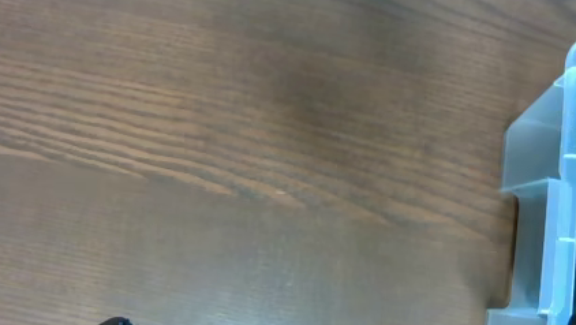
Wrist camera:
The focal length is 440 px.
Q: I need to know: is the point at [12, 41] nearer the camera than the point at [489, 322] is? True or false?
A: false
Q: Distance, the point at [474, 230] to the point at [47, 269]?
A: The point at [47, 269] lies at a distance from the point at [474, 230] of about 35.2cm.
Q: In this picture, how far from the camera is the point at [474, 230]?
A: The camera sees the point at [474, 230] at a depth of 36.7cm.
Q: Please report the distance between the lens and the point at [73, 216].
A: Looking through the camera, the point at [73, 216] is about 37.8cm away.
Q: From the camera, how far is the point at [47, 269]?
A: The point at [47, 269] appears at a camera distance of 36.9cm.
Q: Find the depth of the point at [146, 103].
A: Along the camera's viewing axis, the point at [146, 103] is 39.7cm out.
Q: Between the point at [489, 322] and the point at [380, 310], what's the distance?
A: As the crow flies, the point at [489, 322] to the point at [380, 310] is 9.3cm.
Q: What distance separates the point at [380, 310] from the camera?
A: The point at [380, 310] is at a depth of 35.5cm.
